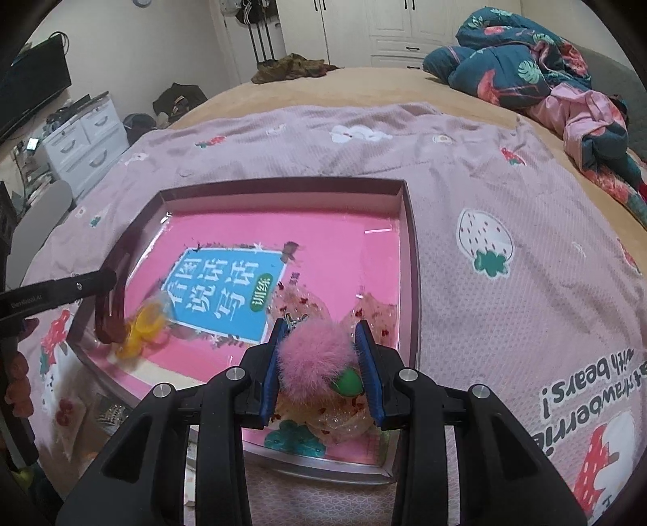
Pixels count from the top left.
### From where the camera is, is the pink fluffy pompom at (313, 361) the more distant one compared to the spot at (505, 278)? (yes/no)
No

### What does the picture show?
A black gripper with blue-tipped jaws reaches over a pink-lined box holding a fluffy pompom and other small accessories, set on a strawberry-print cover on a bed.

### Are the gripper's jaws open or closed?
The gripper's jaws are open, one on each side of the pompom.

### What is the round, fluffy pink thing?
A pompom

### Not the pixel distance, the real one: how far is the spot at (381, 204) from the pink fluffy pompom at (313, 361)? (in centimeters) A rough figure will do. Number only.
18

